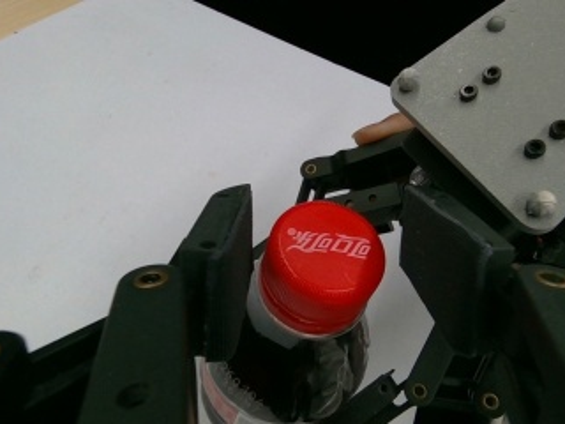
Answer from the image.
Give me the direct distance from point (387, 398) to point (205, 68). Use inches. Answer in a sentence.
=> The 3D distance between point (387, 398) and point (205, 68) comes to 15 in.
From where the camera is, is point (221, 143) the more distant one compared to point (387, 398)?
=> yes
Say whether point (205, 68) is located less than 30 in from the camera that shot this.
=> yes
